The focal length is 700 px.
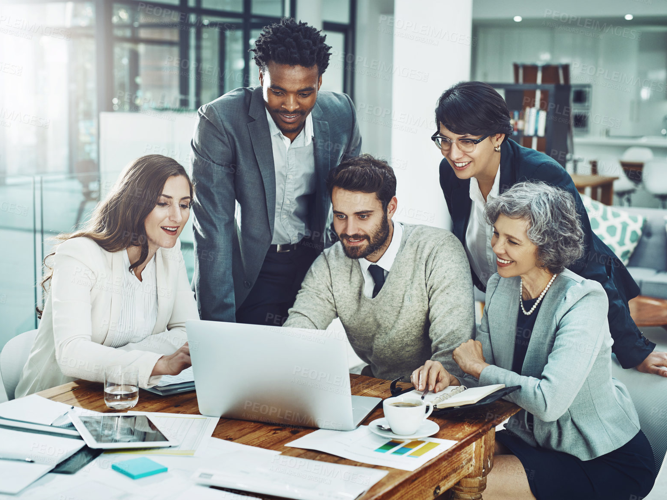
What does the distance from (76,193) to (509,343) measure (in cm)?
260

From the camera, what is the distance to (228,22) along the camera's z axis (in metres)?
7.89

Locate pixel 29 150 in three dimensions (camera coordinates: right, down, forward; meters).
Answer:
(-3.09, -1.01, 7.17)

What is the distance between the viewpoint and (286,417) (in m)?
1.48

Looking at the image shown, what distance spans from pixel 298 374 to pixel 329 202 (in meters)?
1.24

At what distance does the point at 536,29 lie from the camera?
35.6 feet

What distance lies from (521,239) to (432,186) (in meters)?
3.02

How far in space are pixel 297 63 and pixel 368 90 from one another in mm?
7849

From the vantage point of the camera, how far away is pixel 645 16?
377 inches

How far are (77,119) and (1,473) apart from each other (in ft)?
21.3

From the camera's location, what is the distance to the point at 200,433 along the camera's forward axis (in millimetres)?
1424

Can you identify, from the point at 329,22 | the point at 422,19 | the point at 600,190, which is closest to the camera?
the point at 422,19

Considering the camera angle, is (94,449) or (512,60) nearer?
(94,449)

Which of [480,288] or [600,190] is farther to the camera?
[600,190]

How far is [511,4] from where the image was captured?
392 inches

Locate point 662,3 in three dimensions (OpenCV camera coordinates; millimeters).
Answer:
(4326, -3243, 9243)

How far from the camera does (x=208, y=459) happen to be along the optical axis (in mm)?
1287

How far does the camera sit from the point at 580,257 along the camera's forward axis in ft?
6.33

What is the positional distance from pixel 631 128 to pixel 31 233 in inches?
379

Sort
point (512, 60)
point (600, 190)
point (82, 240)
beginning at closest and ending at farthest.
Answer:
point (82, 240) → point (600, 190) → point (512, 60)

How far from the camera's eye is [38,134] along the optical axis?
23.6 feet

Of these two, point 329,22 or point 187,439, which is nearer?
point 187,439

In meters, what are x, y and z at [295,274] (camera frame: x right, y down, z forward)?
(-0.13, 0.09, 2.48)
